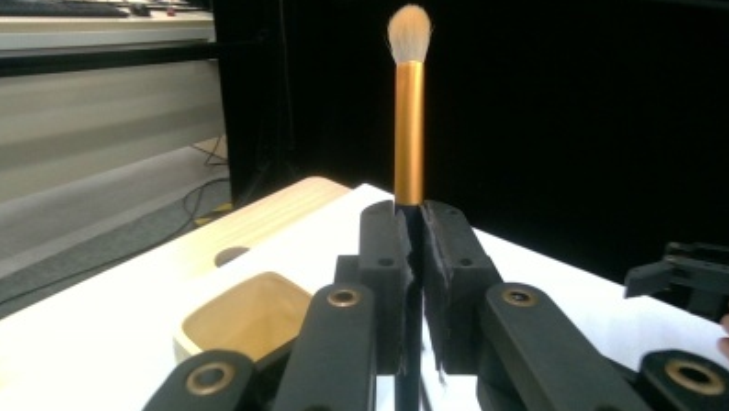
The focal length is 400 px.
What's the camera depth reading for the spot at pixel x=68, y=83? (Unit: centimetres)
121.3
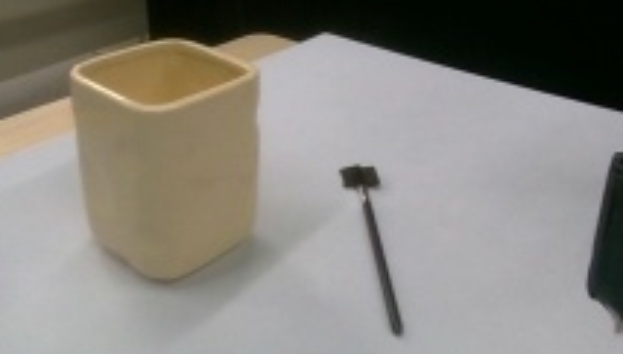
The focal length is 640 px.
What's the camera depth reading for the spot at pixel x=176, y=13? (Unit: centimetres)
154.8
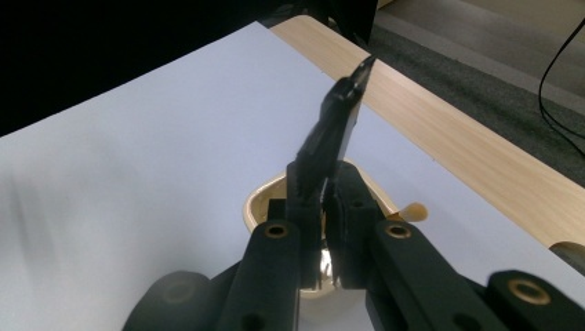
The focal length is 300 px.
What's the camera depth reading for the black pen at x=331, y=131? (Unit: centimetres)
8.2
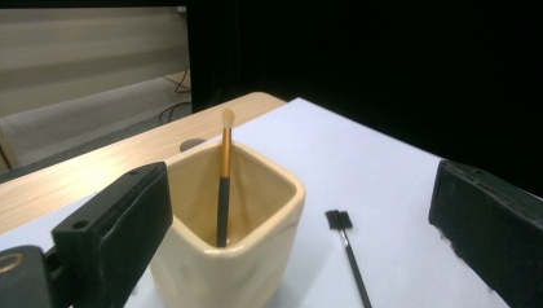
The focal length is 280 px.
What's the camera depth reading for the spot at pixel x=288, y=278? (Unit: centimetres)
24.6
